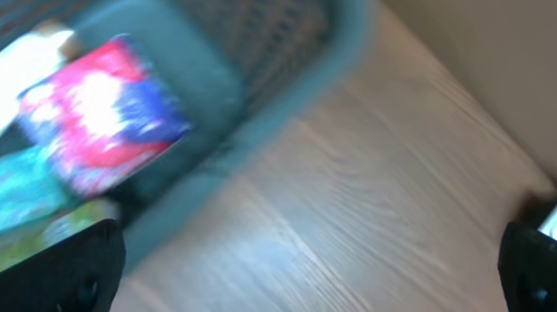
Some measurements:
Operator: If a tracker's offset is estimated x minus true x (rightward positive), and it put the estimate on the teal packet at (x=0, y=194) when the truth was the pink packet at (x=100, y=118), is the offset negative or positive?
Robot: Negative.
Operator: If the pink packet at (x=100, y=118) were slid right in the camera's view with the gripper held still, would the two get closer?
Robot: Yes.
Operator: If a waterline drawn on the image rose steadily from its bottom edge, which of the pink packet at (x=100, y=118) or the teal packet at (x=0, y=194) would it reach first?
Robot: The teal packet.
Operator: If you stood in front of the camera facing into its lens, which hand would be on the side of the teal packet at (x=0, y=194): left or right?
Robot: Right.
